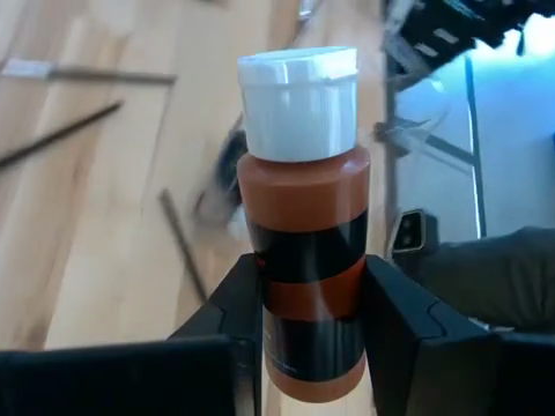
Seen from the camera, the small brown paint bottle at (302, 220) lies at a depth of 8 cm.
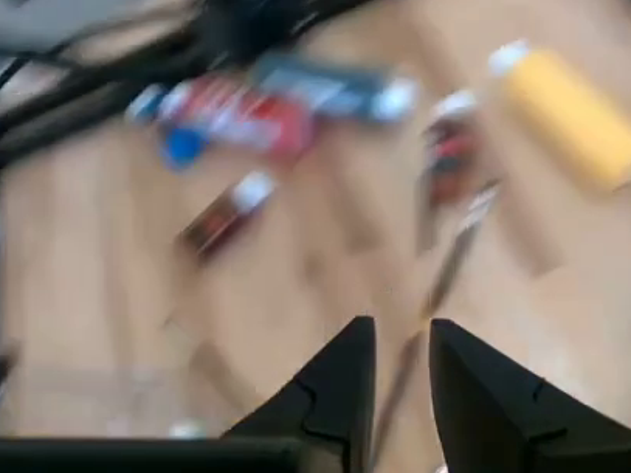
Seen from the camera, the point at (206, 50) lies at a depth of 58 cm.
